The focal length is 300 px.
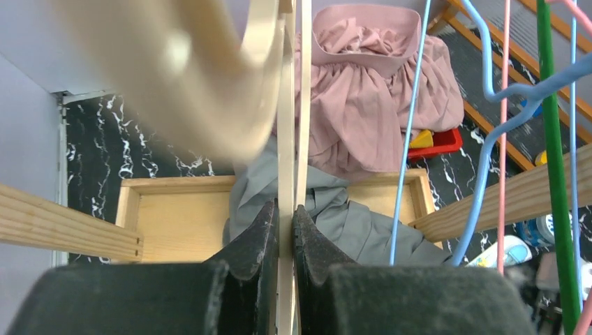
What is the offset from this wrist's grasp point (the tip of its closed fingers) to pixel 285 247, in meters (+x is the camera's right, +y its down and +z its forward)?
(0.000, 0.014, -0.024)

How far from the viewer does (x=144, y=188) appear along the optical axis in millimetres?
552

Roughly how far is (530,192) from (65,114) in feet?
2.66

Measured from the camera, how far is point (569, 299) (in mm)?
248

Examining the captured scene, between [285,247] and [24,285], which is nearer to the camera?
[285,247]

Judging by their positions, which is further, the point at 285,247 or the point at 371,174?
the point at 371,174

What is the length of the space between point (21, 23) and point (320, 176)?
0.57 m

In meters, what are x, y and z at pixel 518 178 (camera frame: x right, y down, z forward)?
(0.244, 0.008, 0.319)

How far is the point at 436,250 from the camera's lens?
1.555 feet

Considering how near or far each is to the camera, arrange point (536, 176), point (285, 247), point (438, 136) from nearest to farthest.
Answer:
point (285, 247) → point (536, 176) → point (438, 136)

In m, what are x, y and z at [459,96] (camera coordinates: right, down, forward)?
(0.321, -0.140, 0.568)

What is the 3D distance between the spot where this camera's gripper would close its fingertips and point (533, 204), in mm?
299

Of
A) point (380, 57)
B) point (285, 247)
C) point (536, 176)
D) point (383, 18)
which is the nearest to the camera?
point (285, 247)

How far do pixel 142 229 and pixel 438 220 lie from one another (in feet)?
1.69

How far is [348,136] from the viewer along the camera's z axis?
1.535 feet

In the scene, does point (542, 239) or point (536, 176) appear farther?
point (542, 239)

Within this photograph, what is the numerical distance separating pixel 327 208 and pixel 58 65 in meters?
0.60

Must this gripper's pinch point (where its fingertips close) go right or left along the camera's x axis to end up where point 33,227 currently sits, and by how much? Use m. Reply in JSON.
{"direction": "left", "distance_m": 0.254}

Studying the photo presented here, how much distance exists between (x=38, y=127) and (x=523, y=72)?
107.5 centimetres

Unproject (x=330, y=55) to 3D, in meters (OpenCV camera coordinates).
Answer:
(0.059, -0.170, 0.446)

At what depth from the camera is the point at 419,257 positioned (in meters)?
0.47

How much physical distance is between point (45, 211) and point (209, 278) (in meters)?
0.38

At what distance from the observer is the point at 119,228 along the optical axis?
470 millimetres

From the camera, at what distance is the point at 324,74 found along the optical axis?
462mm

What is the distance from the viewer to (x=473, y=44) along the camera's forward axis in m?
0.74

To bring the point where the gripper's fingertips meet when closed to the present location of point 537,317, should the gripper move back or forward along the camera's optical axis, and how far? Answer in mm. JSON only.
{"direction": "forward", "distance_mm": 169}

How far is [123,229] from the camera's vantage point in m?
0.48
